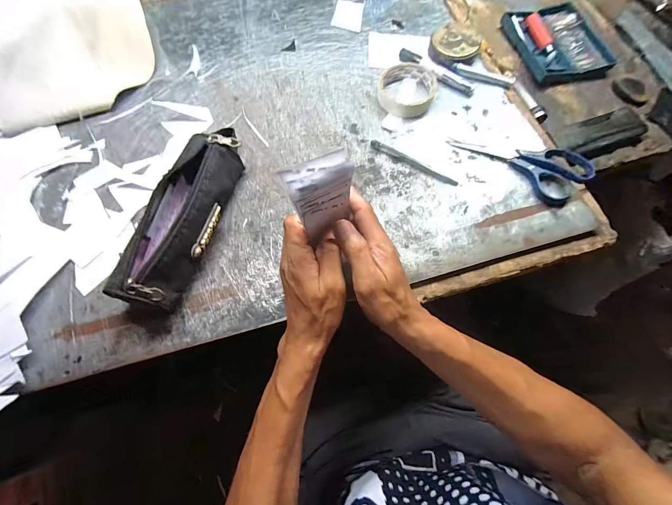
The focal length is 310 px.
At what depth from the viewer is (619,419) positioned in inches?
48.28

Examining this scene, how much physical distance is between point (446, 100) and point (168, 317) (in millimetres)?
490

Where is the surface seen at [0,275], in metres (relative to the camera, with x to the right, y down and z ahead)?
(-0.395, 0.028, 0.358)

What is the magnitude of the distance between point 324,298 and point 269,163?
0.812 feet

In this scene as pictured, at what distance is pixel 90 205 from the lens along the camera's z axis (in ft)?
1.364

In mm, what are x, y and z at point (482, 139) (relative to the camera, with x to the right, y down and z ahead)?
(206, -159, 453)

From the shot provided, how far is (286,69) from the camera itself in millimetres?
508

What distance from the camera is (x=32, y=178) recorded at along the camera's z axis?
420 mm

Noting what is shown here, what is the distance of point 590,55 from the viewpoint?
0.538 meters

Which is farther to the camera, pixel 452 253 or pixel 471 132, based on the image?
pixel 471 132

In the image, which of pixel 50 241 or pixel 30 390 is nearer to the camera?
pixel 30 390

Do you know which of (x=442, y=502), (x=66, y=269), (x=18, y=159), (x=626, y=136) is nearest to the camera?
(x=442, y=502)

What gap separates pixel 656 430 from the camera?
3.798ft

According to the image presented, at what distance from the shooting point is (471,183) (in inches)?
16.72

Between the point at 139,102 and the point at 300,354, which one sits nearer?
the point at 300,354

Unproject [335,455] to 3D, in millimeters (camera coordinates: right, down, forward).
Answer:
(-2, 332, 507)

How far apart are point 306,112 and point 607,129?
451 mm

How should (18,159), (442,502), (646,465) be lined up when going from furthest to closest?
1. (18,159)
2. (442,502)
3. (646,465)

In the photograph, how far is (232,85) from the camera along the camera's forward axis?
1.624ft

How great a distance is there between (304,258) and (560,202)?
1.112ft

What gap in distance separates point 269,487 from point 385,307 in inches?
7.66

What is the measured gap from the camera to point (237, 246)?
40.0cm

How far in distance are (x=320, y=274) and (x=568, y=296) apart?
1291mm
